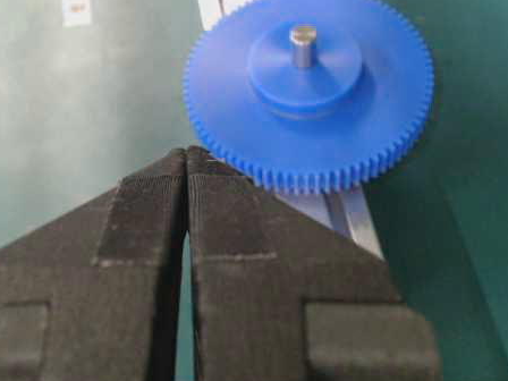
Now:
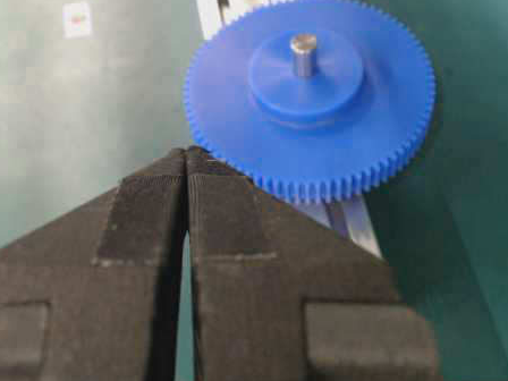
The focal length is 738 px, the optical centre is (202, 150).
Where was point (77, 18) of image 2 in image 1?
[77, 7]
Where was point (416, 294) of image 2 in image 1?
[414, 284]
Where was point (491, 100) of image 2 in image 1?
[490, 91]
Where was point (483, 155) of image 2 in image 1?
[482, 146]
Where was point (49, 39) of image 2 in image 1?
[48, 28]
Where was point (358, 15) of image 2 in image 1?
[358, 6]
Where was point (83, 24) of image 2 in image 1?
[82, 13]
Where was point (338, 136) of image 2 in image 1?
[337, 128]
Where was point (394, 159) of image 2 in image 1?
[392, 150]
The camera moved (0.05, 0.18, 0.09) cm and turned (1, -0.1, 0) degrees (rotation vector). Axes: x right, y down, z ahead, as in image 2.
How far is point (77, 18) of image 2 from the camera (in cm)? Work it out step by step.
In image 1: (77, 7)
Lens distortion: small
With the camera's turn undone = (77, 7) rotated by (-1, 0.1, 0) degrees = (79, 20)
Parallax in x = 79 - 77 = 2 px, too small to triangulate
Depth ~ 47.9 cm
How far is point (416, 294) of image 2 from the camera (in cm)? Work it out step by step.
In image 1: (414, 284)
Lens distortion: small
With the camera's turn undone = (414, 284) rotated by (-1, 0.1, 0) degrees = (416, 297)
Parallax in y = 297 - 294 = 3 px, too small to triangulate
Depth ~ 34.0 cm
